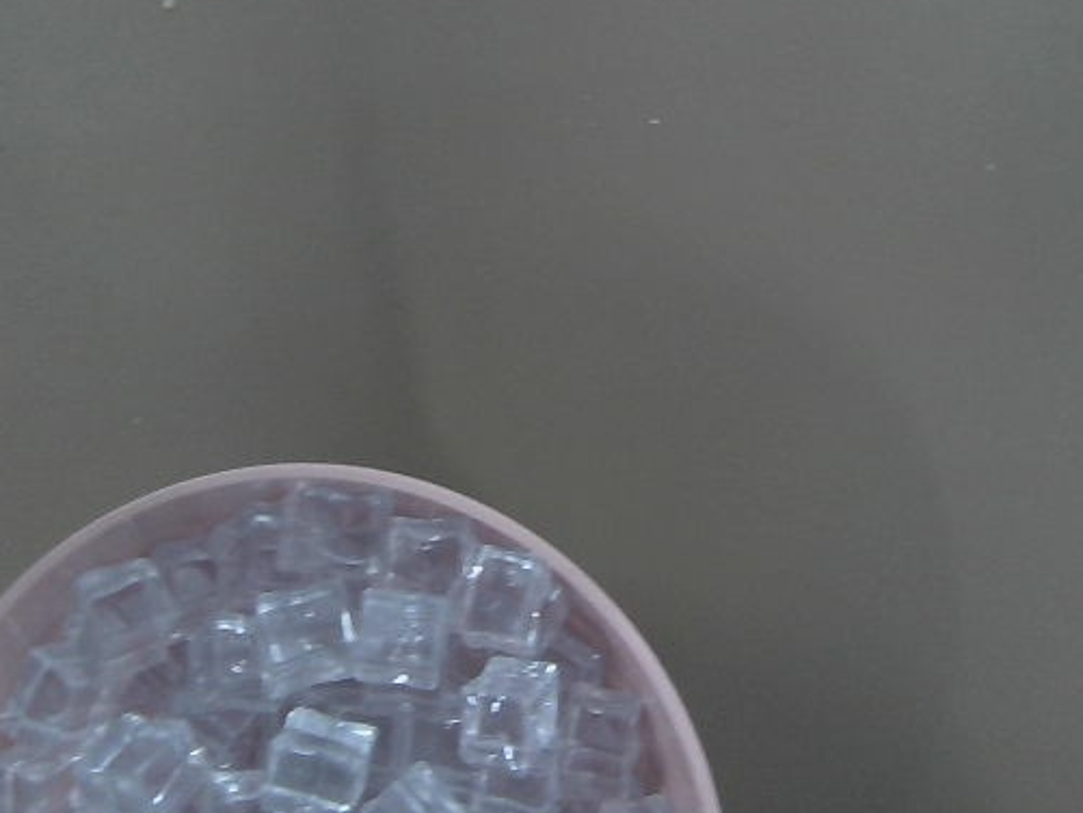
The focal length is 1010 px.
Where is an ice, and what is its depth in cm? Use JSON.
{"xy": [400, 638], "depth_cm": 26.7}
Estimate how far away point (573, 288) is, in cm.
34.1
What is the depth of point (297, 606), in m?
0.265
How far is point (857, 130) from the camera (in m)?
0.342
